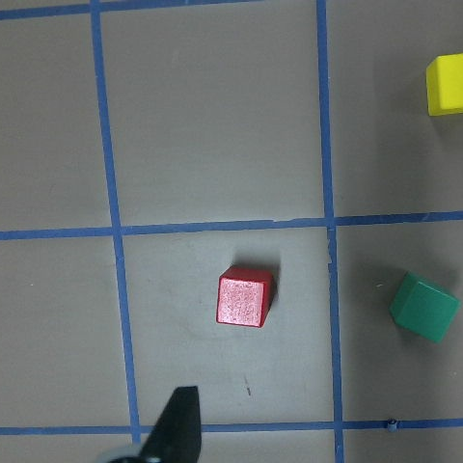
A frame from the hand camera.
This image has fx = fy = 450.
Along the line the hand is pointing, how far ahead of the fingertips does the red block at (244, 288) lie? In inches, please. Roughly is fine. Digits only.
12
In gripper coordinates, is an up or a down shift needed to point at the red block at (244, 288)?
down
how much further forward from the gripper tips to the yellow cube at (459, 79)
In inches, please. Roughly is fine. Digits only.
11
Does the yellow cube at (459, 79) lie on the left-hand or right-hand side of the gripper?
right
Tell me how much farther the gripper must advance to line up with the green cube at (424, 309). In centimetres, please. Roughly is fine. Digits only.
29
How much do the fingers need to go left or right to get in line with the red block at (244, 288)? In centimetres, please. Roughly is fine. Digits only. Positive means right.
-7
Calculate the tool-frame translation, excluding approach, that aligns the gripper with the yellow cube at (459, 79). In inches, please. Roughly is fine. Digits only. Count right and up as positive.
+5, +7
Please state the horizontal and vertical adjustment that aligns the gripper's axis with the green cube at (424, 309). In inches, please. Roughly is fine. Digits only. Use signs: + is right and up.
+4, -2
